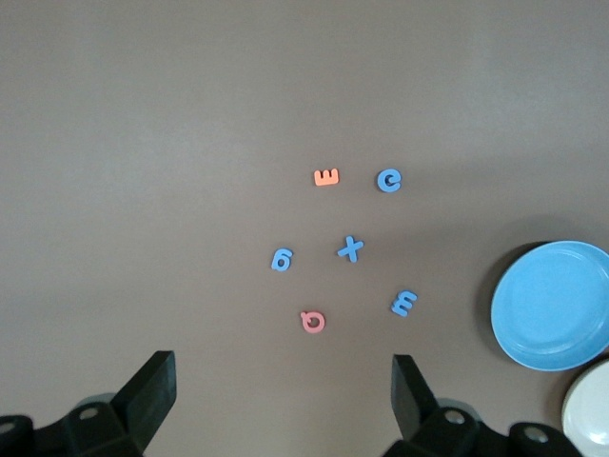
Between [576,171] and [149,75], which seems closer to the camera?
[149,75]

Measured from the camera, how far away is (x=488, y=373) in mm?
572

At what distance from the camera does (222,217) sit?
1.706 feet

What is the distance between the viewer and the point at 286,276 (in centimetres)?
53.7

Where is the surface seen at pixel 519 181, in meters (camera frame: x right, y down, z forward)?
(0.300, -0.073, 0.520)

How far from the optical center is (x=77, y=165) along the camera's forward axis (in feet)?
1.650

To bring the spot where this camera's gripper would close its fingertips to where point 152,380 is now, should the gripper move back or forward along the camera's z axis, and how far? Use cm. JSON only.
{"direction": "back", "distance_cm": 3.6}

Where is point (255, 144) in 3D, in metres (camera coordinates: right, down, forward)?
(-0.071, -0.120, 0.503)

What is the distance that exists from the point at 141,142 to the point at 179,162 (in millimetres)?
57

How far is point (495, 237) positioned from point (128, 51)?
565 millimetres

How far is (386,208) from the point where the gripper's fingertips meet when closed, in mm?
391

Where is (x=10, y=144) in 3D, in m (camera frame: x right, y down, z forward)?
(-0.402, -0.120, 0.496)

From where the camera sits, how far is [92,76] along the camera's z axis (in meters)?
0.483

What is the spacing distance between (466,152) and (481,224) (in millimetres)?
105

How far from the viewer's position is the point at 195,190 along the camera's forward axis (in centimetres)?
51.3

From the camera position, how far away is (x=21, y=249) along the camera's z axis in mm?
522

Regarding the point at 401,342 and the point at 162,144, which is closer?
the point at 162,144

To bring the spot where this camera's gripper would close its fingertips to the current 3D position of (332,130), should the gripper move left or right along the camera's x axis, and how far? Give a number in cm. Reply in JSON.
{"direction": "right", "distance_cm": 4.4}

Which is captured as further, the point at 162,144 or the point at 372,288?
the point at 372,288

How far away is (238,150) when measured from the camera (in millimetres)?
504

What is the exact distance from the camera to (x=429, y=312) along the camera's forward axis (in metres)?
0.552

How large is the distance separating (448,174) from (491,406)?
376mm

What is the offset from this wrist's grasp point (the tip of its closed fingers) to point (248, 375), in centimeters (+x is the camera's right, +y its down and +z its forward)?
(-8.0, 15.7, 40.0)

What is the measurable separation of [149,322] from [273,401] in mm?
225

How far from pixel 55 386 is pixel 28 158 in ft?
1.123
